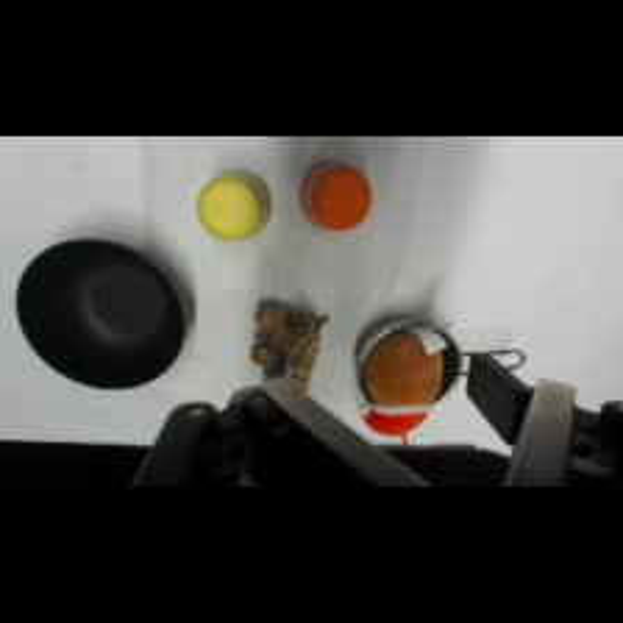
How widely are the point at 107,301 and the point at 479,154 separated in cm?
48.3

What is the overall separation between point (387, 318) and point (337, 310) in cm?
7.0

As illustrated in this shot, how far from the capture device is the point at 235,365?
466 millimetres

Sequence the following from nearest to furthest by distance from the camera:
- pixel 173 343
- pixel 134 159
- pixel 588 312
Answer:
pixel 134 159, pixel 173 343, pixel 588 312

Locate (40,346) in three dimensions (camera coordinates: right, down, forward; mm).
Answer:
(-311, 35, 384)

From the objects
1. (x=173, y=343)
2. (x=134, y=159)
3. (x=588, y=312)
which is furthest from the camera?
(x=588, y=312)

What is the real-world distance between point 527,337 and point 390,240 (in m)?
0.25

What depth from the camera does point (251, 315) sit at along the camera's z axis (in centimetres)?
44.2

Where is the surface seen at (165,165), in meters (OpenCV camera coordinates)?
(-0.164, -0.168, 0.374)

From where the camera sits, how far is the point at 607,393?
52.4 cm

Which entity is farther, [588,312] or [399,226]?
[588,312]

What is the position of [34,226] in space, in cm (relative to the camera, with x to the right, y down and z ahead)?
(-32.1, -10.3, 38.8)

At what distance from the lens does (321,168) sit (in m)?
0.35

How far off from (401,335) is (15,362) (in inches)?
19.91

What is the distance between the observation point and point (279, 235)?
1.341ft

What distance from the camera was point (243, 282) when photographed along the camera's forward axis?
42.6cm

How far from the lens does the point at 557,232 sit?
430 mm

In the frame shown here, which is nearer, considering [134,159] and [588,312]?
[134,159]

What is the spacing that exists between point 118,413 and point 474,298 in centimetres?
52.2

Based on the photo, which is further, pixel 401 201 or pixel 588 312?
pixel 588 312

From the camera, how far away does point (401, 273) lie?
43.6 cm

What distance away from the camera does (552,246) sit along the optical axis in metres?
0.44

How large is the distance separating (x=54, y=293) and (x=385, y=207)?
0.40m
